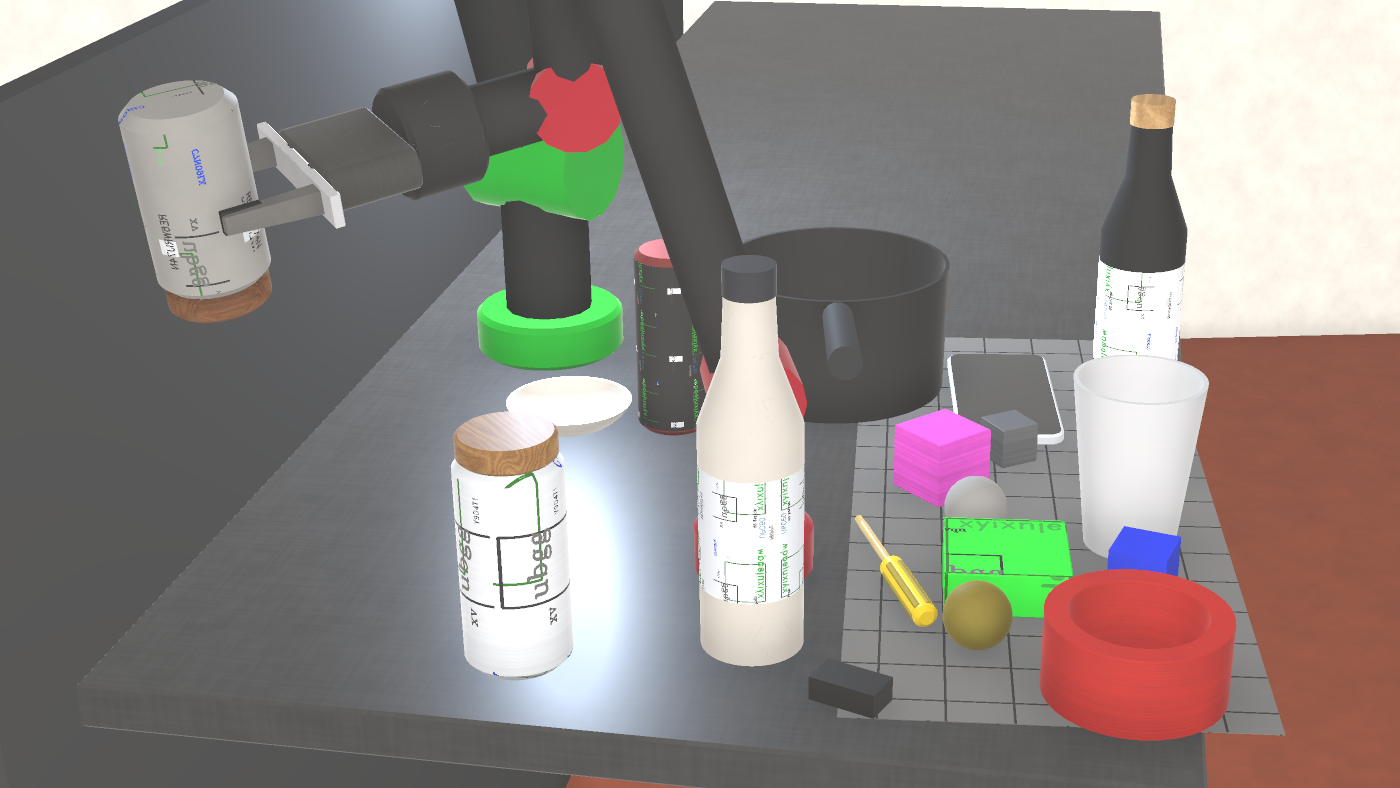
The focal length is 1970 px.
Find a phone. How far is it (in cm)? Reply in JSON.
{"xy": [1005, 390], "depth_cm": 146.3}
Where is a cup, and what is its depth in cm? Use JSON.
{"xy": [1135, 443], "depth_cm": 118.7}
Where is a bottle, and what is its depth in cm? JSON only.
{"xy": [1143, 243], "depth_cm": 137.1}
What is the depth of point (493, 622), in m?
1.092
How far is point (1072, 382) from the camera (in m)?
1.496
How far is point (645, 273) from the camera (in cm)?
137.5
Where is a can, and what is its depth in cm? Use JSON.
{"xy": [665, 346], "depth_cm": 138.9}
